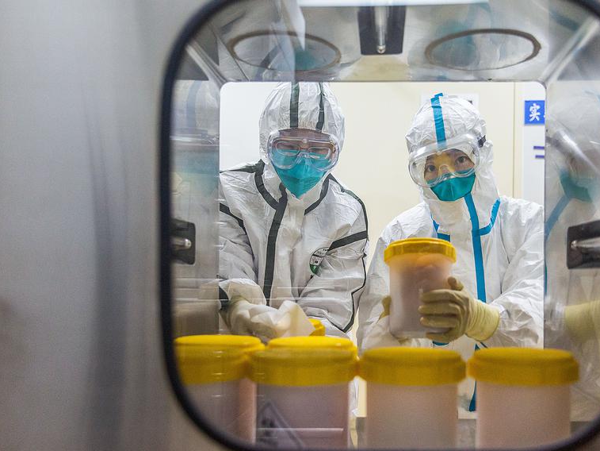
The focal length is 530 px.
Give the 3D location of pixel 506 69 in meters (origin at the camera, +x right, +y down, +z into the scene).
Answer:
(0.35, -0.27, 0.92)

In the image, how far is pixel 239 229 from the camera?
127 cm

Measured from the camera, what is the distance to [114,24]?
26.5 inches

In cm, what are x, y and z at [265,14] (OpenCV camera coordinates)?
(-5, -29, 73)

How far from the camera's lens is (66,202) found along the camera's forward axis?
2.22 ft

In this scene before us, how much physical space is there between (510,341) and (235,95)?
0.71 metres

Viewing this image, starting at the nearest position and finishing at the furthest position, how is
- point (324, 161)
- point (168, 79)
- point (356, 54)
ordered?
1. point (168, 79)
2. point (356, 54)
3. point (324, 161)

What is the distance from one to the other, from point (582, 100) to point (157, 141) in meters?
0.64

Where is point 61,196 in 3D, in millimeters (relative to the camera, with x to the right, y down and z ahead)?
(-308, -37, 677)

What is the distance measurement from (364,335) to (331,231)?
0.34 meters

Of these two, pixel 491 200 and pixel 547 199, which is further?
pixel 491 200

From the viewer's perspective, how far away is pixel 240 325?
93 centimetres

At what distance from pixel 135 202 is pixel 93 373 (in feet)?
0.74

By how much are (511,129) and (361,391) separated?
52.8 inches

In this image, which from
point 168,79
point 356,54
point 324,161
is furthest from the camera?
point 324,161

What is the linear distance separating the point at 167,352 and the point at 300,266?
72 cm

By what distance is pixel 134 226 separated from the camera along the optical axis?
67cm

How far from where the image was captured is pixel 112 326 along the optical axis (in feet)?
2.19

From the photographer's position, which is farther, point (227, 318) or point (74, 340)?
point (227, 318)

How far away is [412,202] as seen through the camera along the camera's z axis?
1.52 metres

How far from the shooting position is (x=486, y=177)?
63.4 inches

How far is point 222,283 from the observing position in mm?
1006

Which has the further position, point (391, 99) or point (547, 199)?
point (391, 99)
